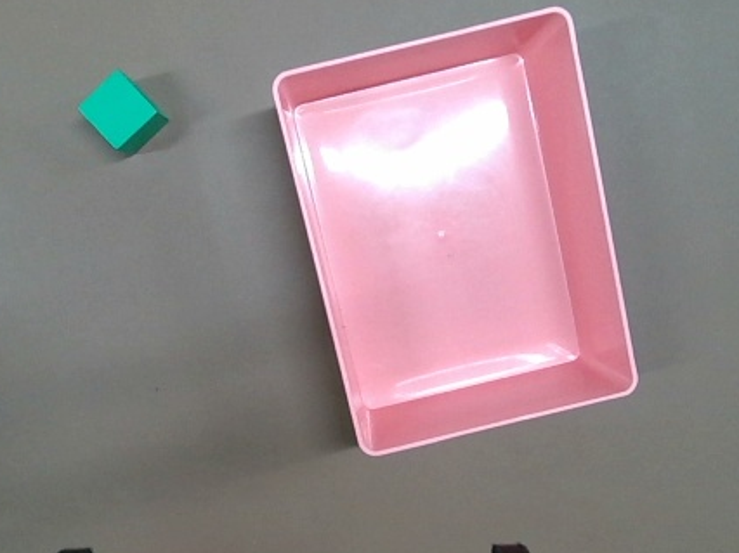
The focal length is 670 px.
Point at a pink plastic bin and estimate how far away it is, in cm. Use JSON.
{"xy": [444, 153], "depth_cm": 62.6}
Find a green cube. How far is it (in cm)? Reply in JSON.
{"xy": [124, 117], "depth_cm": 57.4}
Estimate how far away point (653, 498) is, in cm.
68.1
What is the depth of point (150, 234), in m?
0.632
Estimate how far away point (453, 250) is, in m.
0.640
